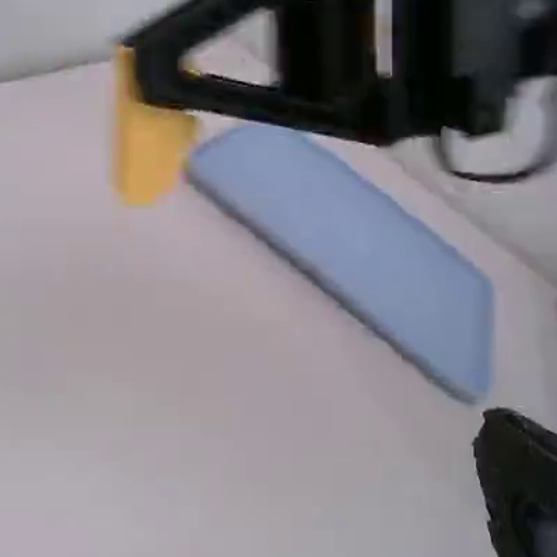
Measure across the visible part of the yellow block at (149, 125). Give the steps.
True size ~ 2.8 cm
Endpoints: (116, 125), (198, 125)
Apparent size = 198 - 116 = 82 px
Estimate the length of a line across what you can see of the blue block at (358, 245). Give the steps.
True size ~ 38.5 cm
Endpoints: (224, 136), (490, 352)
Apparent size = sqrt((490 - 224)**2 + (352 - 136)**2) = 343 px
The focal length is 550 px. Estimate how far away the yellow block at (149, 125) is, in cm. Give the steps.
Depth = focal length * true size / apparent size = 550 * 2.8 / 82 = 18.8 cm
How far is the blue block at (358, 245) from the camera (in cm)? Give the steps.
Depth = focal length * true size / apparent size = 550 * 38.5 / 343 = 61.7 cm
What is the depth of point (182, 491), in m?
0.32
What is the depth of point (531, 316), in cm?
72.8
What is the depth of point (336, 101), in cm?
16.0
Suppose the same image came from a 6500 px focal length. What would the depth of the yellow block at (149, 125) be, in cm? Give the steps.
Depth = focal length * true size / apparent size = 6500 * 2.8 / 82 = 222.0 cm
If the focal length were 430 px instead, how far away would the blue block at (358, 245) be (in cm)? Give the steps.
Depth = focal length * true size / apparent size = 430 * 38.5 / 343 = 48.3 cm
